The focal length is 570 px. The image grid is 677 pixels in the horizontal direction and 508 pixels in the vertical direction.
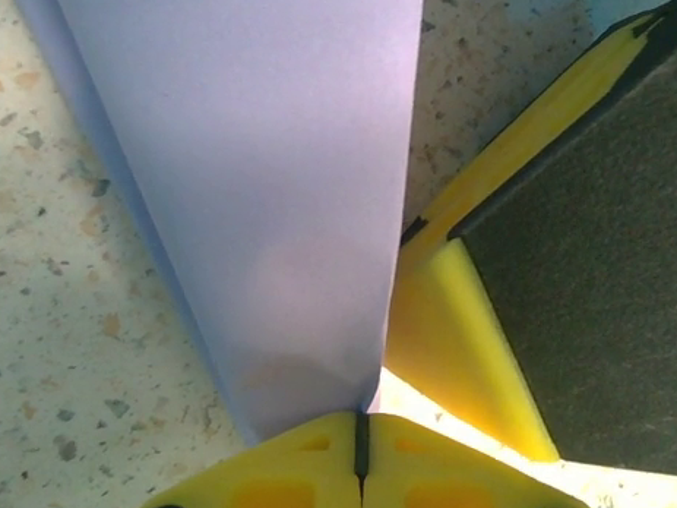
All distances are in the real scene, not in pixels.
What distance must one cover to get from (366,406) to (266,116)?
0.050 meters

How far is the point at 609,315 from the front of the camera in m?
0.067

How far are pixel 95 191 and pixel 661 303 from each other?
0.082m

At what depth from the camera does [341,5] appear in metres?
0.089

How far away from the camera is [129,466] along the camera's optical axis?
9.8 centimetres

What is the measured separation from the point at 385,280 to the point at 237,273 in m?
0.024

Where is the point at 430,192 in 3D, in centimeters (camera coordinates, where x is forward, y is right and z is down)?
(11.2, 1.8, -1.2)

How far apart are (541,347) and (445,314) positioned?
13 millimetres

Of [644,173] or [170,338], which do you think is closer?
[644,173]

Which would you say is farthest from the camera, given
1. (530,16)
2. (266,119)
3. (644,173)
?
(530,16)

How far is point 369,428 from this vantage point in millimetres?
84

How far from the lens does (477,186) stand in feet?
0.271

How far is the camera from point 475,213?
69mm

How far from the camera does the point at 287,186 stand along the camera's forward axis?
3.50 inches

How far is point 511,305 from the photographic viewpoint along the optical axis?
71 millimetres

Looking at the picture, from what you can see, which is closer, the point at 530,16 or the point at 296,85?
the point at 296,85

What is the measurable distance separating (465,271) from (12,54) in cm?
7.4

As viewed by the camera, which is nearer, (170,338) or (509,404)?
(509,404)

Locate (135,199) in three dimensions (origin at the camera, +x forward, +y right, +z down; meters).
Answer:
(0.093, -0.033, -0.009)

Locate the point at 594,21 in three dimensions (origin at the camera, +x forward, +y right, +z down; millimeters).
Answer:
(122, 57, -51)

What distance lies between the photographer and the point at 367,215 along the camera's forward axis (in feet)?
0.307

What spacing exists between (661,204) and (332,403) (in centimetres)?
5.9

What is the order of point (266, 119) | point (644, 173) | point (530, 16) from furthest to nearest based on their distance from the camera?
point (530, 16), point (266, 119), point (644, 173)
